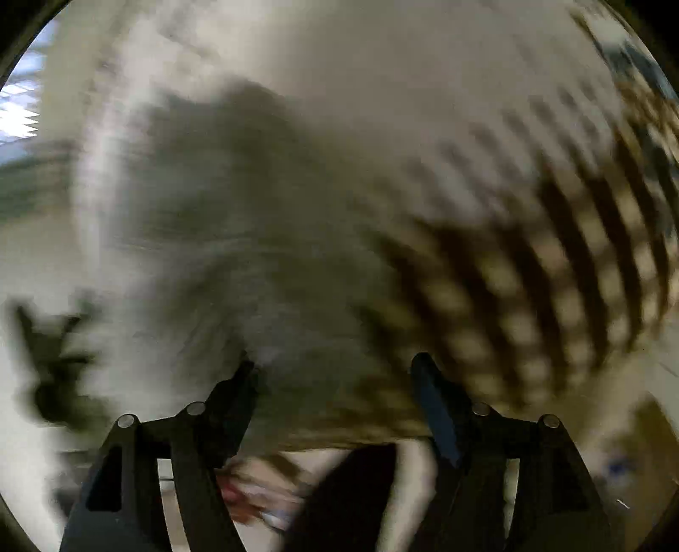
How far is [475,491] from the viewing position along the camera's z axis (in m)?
0.041

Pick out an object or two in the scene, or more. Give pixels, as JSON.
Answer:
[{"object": "pants", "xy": [237, 254]}]
